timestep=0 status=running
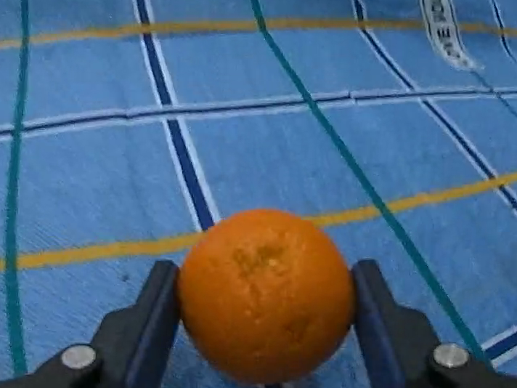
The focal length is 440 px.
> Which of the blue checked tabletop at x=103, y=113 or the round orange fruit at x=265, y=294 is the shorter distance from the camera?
The nearer one is the round orange fruit.
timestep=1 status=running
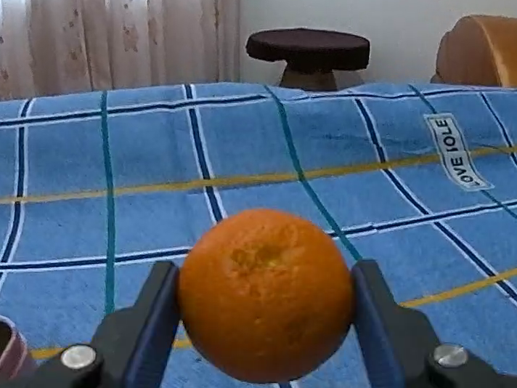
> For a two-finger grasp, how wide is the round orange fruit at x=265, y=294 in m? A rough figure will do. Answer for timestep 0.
I'd say 0.04 metres.
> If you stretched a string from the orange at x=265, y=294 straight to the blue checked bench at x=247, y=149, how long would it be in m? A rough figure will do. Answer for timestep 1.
I get 0.28 metres.
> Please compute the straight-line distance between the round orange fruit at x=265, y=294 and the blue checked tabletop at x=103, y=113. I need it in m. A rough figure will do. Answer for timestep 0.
About 0.15 metres.
